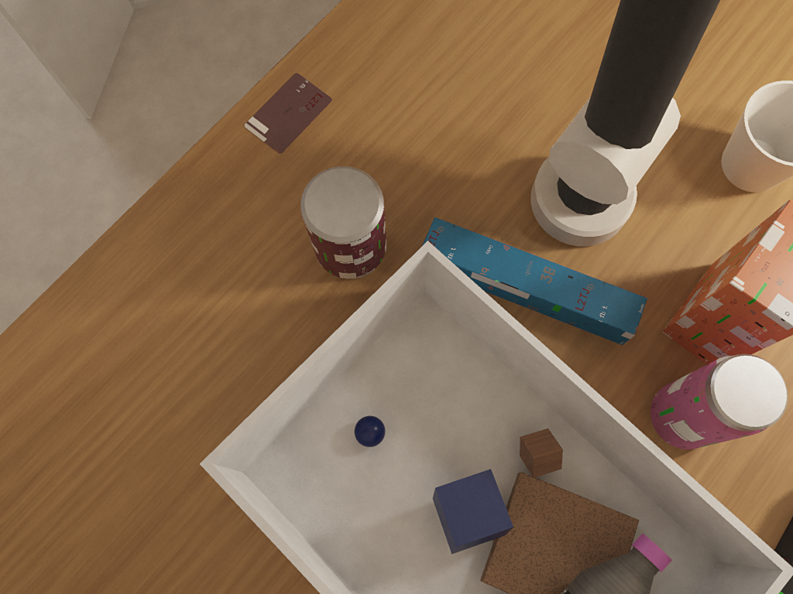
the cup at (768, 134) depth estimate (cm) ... 77.7
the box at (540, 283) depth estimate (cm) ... 70.4
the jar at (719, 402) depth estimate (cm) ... 56.7
